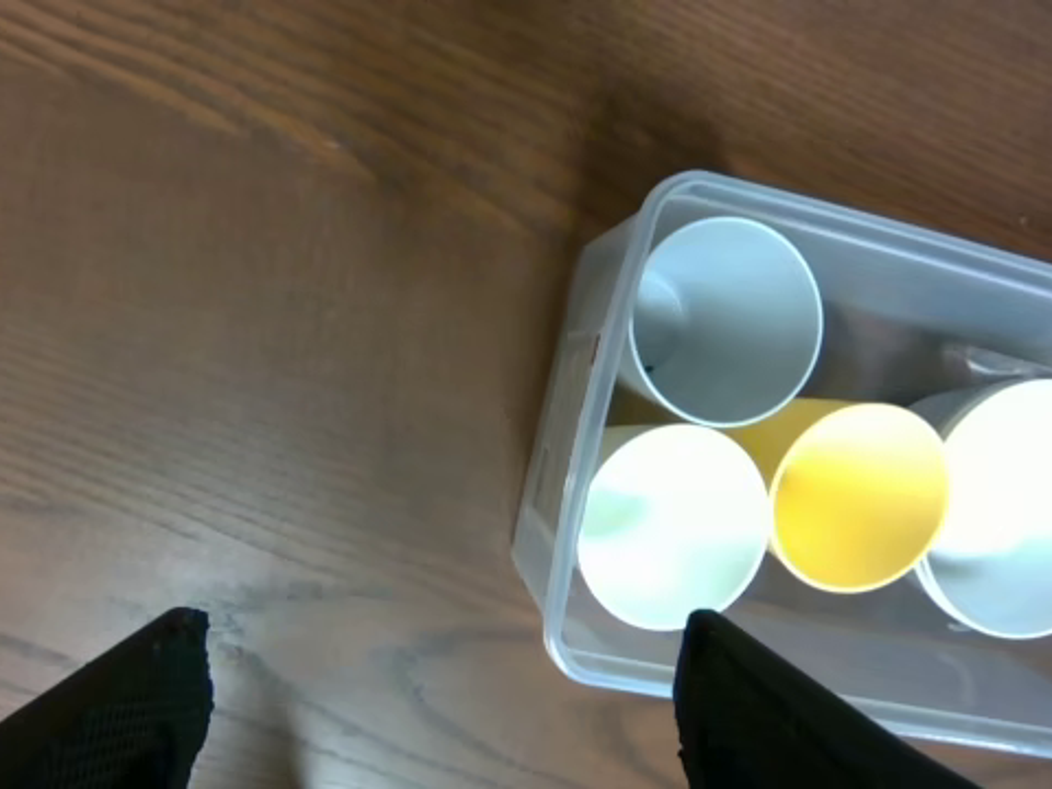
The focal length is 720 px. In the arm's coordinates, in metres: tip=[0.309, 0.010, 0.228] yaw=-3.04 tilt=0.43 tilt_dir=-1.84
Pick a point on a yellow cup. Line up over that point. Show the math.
Yellow cup: pixel (849, 456)
Spot straight below the gripper: (351, 439)
Error right in the image ≈ 0.195 m
Error up in the image ≈ -0.001 m
Image right, in the arm's axes = (cos(yaw), sin(yaw)) = (cos(-3.04), sin(-3.04)) = (-0.995, -0.101)
Image up, in the arm's axes = (-sin(yaw), cos(yaw)) = (0.101, -0.995)
Move = error right × image right + error up × image up = 0.195 × (-0.995, -0.101) + (-0.001) × (0.101, -0.995) = (-0.194, -0.019) m
Target = tip + move = (0.309, 0.010) + (-0.194, -0.019) = (0.115, -0.009) m
Length of the move = √((-0.194)² + (-0.019)²) = 0.195 m
Already lined up (within 0.02 m)? 0.195 ≥ 0.02, so no
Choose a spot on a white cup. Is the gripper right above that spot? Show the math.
White cup: pixel (1024, 566)
Spot straight below the gripper: (351, 439)
Error right in the image ≈ 0.320 m
Error up in the image ≈ -0.061 m
Image right, in the arm's axes = (cos(yaw), sin(yaw)) = (cos(-3.04), sin(-3.04)) = (-0.995, -0.101)
Image up, in the arm's axes = (-sin(yaw), cos(yaw)) = (0.101, -0.995)
Move = error right × image right + error up × image up = 0.320 × (-0.995, -0.101) + (-0.061) × (0.101, -0.995) = (-0.325, 0.028) m
Target = tip + move = (0.309, 0.010) + (-0.325, 0.028) = (-0.016, 0.038) m
Length of the move = √((-0.325)² + 0.028²) = 0.326 m
Lined up (within 0.02 m)? 0.326 ≥ 0.02, so no
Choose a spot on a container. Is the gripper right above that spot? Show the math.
Container: pixel (932, 296)
Spot straight below the gripper: (351, 439)
Error right in the image ≈ 0.256 m
Error up in the image ≈ 0.066 m
Image right, in the arm's axes = (cos(yaw), sin(yaw)) = (cos(-3.04), sin(-3.04)) = (-0.995, -0.101)
Image up, in the arm's axes = (-sin(yaw), cos(yaw)) = (0.101, -0.995)
Move = error right × image right + error up × image up = 0.256 × (-0.995, -0.101) + 0.066 × (0.101, -0.995) = (-0.248, -0.092) m
Target = tip + move = (0.309, 0.010) + (-0.248, -0.092) = (0.061, -0.082) m
Length of the move = √((-0.248)² + (-0.092)²) = 0.265 m
Lined up (within 0.02 m)? 0.265 ≥ 0.02, so no
